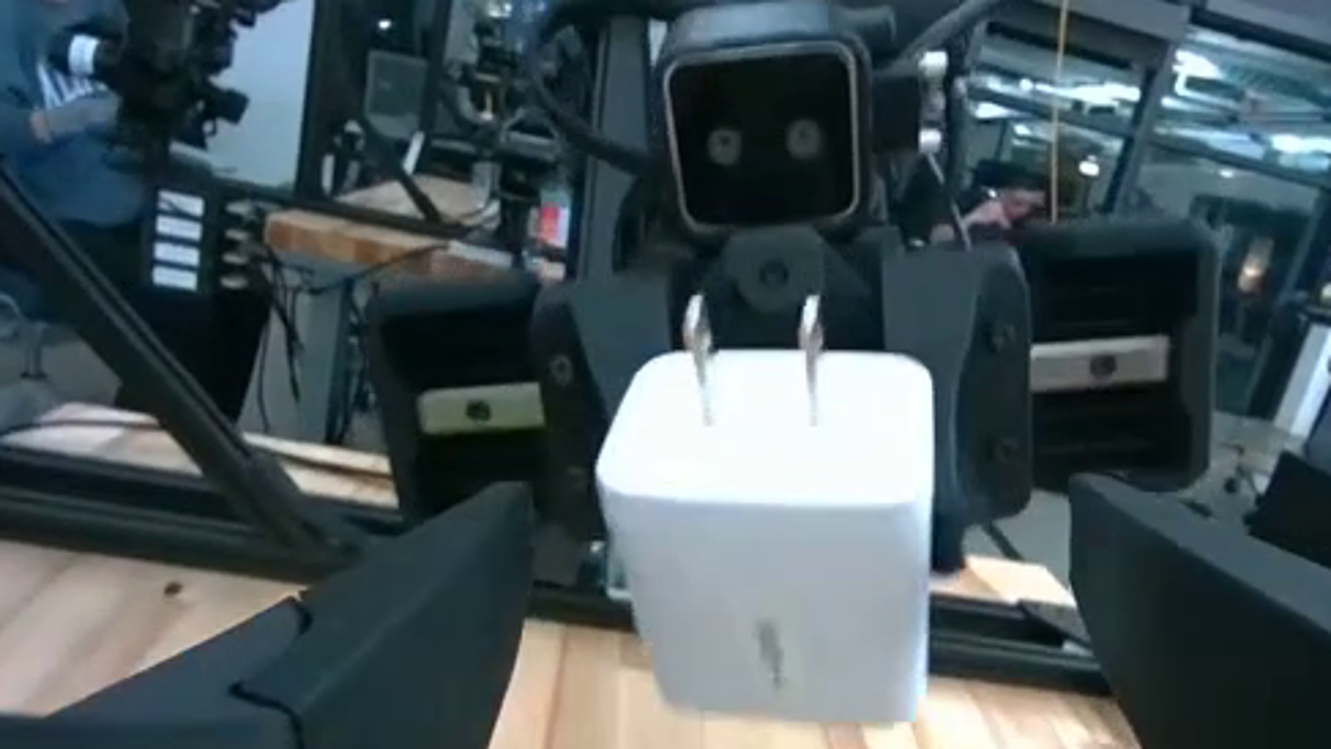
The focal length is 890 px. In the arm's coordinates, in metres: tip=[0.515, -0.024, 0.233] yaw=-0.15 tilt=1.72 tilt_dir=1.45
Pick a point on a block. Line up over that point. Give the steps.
Block: pixel (769, 534)
Spot straight below the gripper: (822, 525)
Gap right in the picture: about -0.007 m
Gap up in the picture: about -0.009 m
Picture right, in the arm's axes = (cos(yaw), sin(yaw)) = (cos(-0.15), sin(-0.15)) = (0.989, -0.149)
Picture up, in the arm's axes = (-sin(yaw), cos(yaw)) = (0.149, 0.989)
Move = gap right * picture right + gap up * picture up = -0.007 * (0.989, -0.149) + (-0.009) * (0.149, 0.989) = (-0.008, -0.008) m
New position = tip + move = (0.515, -0.024) + (-0.008, -0.008) = (0.507, -0.032) m
Distance to move = sqrt((-0.008)^2 + (-0.008)^2) = 0.011 m
Lined up before the move (within 0.02 m)? 0.011 < 0.02, so yes
